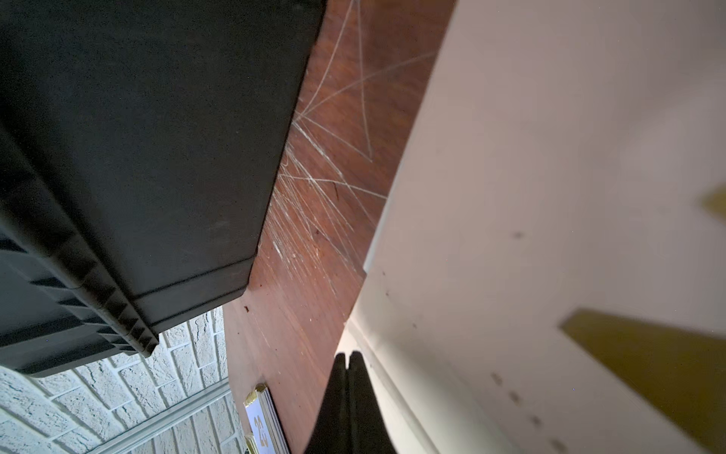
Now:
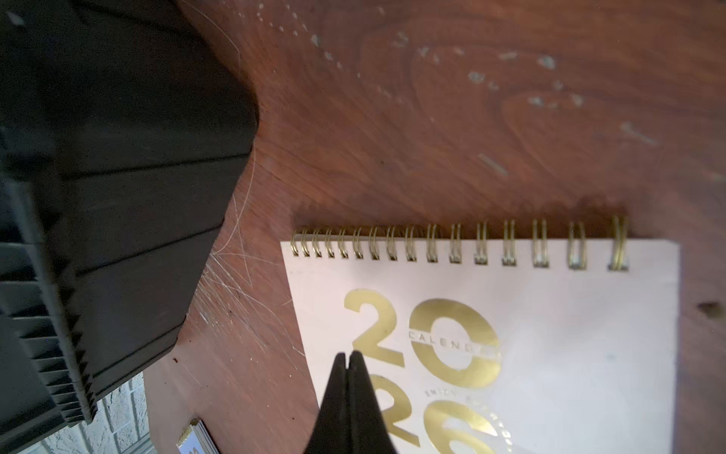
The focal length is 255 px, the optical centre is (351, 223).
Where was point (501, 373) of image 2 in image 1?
out of view
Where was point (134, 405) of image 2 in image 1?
[217, 348]
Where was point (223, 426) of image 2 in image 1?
[290, 407]
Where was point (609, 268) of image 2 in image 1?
out of view
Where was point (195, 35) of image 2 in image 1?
out of view
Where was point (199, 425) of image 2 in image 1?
[264, 392]
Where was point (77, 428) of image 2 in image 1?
[170, 355]
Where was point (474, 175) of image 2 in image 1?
out of view
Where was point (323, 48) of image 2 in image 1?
out of view
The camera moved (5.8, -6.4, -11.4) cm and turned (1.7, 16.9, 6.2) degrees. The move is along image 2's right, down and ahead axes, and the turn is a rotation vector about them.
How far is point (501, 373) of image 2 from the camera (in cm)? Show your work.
Match in image 1: out of view, so can't triangulate
Estimated depth ~ 10.1 cm
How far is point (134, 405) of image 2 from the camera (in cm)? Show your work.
Match in image 1: (217, 348)
Lens distortion: small, but non-square pixels can throw off triangulation
Estimated depth ~ 65.9 cm
